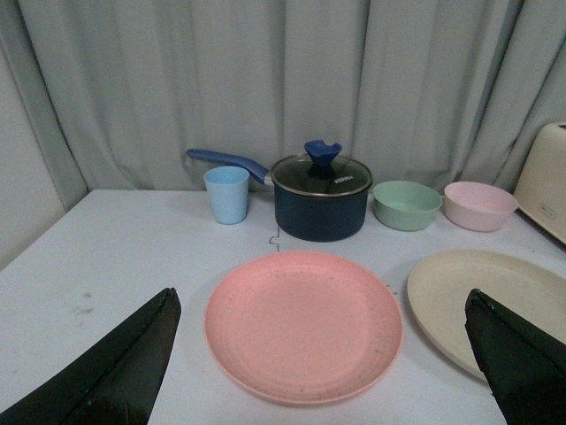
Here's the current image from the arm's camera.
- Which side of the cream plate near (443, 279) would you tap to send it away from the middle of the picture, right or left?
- Left
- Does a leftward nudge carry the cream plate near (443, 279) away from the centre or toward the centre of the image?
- Toward the centre
